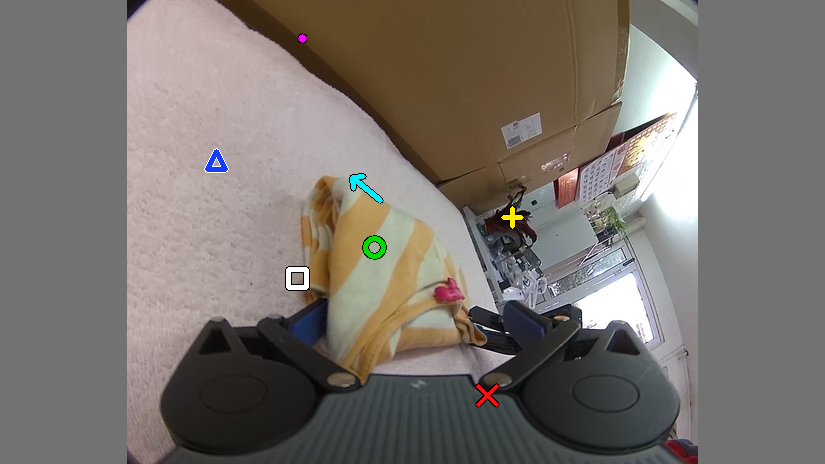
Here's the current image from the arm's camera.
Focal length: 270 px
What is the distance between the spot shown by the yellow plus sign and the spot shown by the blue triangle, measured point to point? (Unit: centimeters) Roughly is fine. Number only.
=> 74
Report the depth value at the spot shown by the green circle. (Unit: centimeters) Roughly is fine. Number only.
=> 16
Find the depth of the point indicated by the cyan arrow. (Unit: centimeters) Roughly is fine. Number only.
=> 26
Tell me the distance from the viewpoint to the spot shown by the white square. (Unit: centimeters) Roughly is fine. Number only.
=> 15
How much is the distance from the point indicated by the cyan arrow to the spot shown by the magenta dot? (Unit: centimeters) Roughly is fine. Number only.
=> 20
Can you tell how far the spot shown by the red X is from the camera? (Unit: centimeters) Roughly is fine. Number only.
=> 6
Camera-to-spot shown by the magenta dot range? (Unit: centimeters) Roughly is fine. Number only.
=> 23
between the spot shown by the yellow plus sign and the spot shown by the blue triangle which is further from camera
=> spot shown by the yellow plus sign
